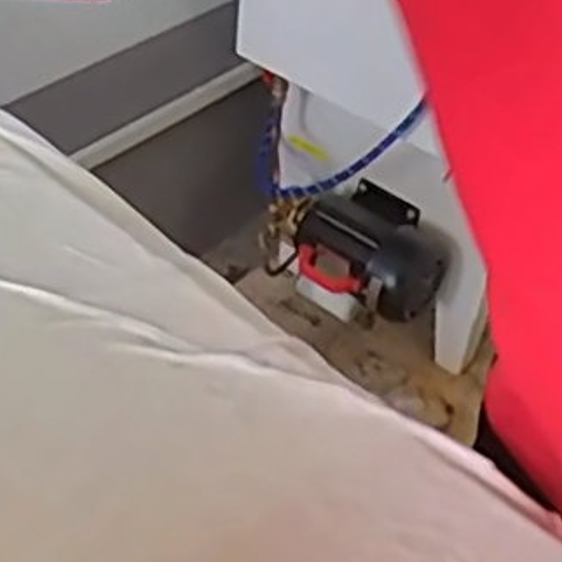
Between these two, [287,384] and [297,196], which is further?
[297,196]

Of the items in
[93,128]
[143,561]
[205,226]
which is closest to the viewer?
[143,561]

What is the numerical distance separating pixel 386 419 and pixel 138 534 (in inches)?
4.71

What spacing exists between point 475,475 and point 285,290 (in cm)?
131.3

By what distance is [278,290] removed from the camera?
1.779 m

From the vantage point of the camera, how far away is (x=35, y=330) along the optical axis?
52.9cm

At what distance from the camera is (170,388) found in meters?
0.504

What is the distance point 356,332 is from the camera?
1.710 m

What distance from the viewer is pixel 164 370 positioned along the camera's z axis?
0.511 m

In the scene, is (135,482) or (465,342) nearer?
(135,482)

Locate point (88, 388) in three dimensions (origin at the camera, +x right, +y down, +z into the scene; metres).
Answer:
(-0.090, 0.049, 0.508)

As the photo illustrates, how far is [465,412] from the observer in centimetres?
163.1

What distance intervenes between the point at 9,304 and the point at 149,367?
0.082 meters

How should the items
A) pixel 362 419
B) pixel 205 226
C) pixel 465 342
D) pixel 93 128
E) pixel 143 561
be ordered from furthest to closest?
pixel 205 226 > pixel 465 342 > pixel 93 128 > pixel 362 419 > pixel 143 561

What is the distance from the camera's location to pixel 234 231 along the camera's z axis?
1908 millimetres

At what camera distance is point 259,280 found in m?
1.774

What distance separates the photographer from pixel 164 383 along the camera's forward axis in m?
0.506

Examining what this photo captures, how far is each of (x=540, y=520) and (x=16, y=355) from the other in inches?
9.99

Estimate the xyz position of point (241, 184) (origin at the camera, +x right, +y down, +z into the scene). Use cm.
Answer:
(-6.8, -17.0, 182.8)

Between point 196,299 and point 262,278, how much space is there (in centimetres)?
123.7

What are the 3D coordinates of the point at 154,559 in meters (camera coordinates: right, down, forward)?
(-0.050, 0.110, 0.445)

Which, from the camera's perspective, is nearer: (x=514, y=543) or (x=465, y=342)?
(x=514, y=543)

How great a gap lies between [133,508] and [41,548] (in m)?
0.039
